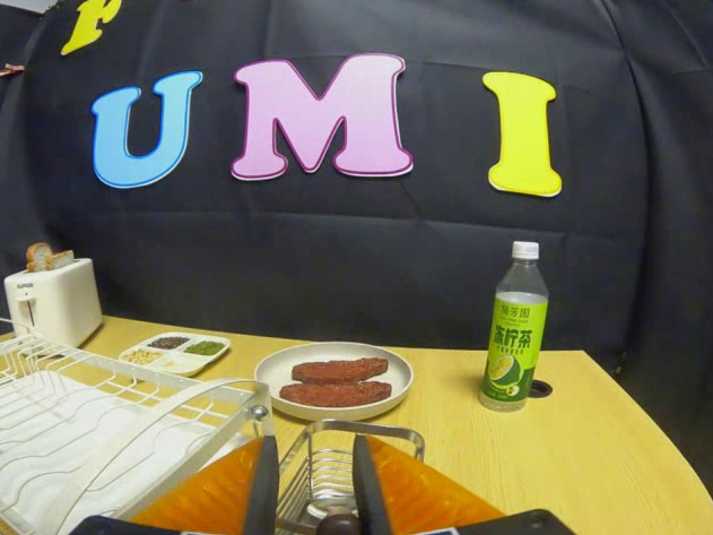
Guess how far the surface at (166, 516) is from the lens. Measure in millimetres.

69

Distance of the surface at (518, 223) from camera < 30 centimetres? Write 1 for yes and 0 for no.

0

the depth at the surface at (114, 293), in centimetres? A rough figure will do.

74

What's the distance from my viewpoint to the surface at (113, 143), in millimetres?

685

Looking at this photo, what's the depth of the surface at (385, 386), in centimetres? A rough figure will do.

42

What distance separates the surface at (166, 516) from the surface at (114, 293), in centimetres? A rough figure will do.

84

